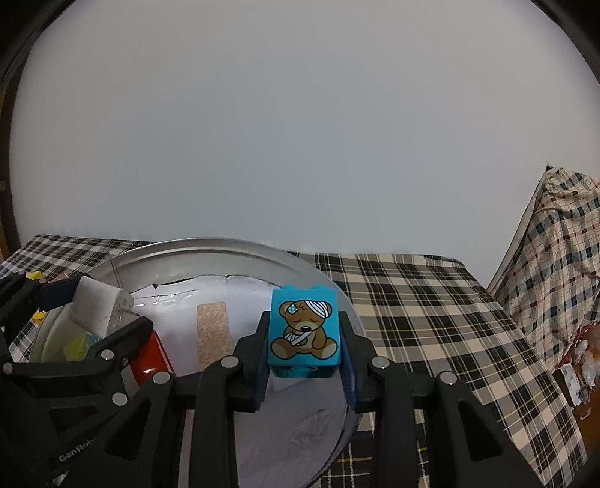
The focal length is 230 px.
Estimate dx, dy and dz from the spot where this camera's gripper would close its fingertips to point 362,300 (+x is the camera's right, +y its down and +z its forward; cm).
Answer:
(7.4, 1.6, 15.1)

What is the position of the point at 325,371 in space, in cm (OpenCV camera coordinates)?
(1.0, 4.9, 9.2)

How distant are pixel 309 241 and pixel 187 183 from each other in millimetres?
226

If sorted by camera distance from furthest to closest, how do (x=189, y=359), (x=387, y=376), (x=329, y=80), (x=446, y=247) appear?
(x=446, y=247) → (x=329, y=80) → (x=189, y=359) → (x=387, y=376)

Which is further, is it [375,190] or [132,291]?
[375,190]

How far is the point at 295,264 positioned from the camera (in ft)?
0.75

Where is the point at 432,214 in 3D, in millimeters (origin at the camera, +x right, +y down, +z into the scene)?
(230, -78, 359)

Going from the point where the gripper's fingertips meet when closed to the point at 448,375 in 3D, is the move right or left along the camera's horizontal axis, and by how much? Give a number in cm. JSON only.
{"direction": "right", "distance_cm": 5.1}

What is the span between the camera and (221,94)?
10.38 inches

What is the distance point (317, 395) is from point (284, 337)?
90 mm

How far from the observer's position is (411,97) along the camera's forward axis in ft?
0.86

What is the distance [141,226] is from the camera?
1.179ft

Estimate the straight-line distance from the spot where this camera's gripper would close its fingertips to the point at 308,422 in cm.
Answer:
7.7

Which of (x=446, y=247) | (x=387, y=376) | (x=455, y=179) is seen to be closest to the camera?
(x=387, y=376)

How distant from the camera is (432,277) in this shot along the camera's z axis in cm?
34.5

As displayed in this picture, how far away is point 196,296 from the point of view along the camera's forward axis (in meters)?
0.24

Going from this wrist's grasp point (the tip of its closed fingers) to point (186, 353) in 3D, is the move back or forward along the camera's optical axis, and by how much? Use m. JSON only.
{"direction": "forward", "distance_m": 0.046}

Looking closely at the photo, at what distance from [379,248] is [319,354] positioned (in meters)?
0.33

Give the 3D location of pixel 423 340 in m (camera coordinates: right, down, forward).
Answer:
(0.132, 0.090, 0.218)

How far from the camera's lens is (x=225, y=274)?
0.27 m

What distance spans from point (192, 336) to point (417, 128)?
16.05 inches

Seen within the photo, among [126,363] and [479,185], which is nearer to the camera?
[126,363]

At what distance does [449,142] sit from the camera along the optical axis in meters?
0.29

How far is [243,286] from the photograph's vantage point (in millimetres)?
261

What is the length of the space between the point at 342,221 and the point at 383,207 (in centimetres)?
7.3

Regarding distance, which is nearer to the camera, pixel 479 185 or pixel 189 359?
pixel 189 359

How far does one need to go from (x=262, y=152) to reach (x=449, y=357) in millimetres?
358
